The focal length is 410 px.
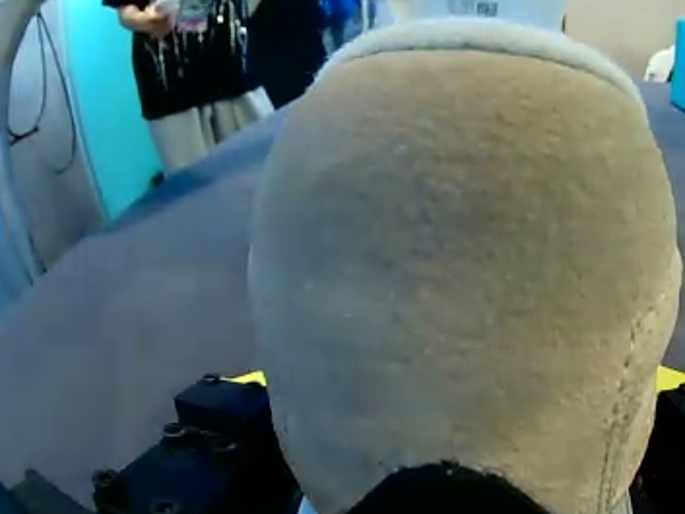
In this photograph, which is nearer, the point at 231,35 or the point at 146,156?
the point at 231,35

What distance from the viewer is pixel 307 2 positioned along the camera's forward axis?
1.742 meters

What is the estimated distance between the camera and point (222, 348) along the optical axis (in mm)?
193

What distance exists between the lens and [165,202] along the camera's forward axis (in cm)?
36.9

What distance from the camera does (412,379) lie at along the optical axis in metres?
0.050

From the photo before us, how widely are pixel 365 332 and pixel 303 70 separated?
2.082 metres

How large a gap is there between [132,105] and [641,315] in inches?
98.81

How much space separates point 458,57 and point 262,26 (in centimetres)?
192.5

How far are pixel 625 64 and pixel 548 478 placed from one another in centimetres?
205.4

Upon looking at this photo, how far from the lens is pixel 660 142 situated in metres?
0.317

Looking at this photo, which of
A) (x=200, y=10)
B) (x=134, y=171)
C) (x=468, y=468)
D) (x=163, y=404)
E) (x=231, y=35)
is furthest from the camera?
(x=134, y=171)

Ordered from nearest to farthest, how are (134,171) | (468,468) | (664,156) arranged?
(468,468), (664,156), (134,171)

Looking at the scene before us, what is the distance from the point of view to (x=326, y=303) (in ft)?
0.180

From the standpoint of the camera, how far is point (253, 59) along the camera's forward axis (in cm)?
109.9

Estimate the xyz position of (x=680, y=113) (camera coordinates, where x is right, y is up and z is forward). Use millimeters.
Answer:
(458, 197, 397)

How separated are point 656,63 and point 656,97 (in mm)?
1255

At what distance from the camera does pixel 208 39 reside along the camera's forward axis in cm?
92.9

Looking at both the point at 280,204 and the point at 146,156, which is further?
the point at 146,156

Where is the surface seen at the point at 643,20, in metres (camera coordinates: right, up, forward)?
(1.287, 1.078, 1.234)

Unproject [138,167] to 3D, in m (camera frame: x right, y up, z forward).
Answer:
(-1.260, 0.469, 2.206)

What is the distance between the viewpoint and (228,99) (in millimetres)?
1058

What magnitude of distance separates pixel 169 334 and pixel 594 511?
0.207m

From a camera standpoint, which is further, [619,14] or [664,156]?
[619,14]
